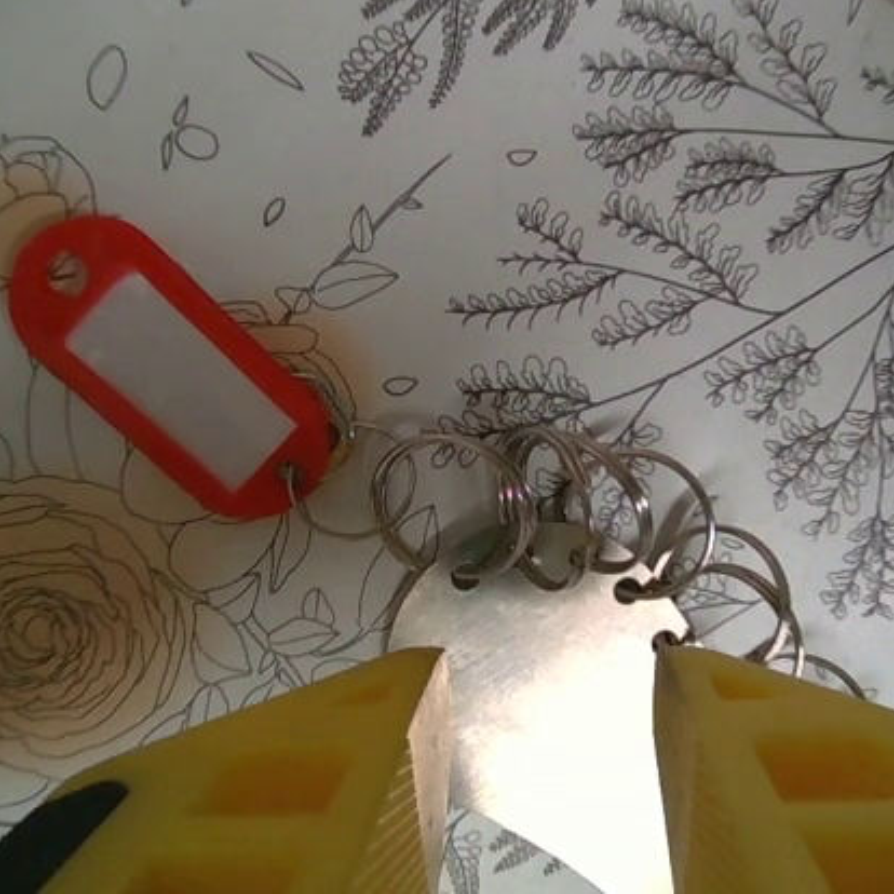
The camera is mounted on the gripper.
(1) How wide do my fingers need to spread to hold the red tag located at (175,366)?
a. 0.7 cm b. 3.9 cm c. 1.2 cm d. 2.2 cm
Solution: d.
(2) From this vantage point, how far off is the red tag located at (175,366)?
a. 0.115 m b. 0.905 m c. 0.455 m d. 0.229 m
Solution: a.
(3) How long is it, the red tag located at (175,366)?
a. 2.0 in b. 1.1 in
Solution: a.
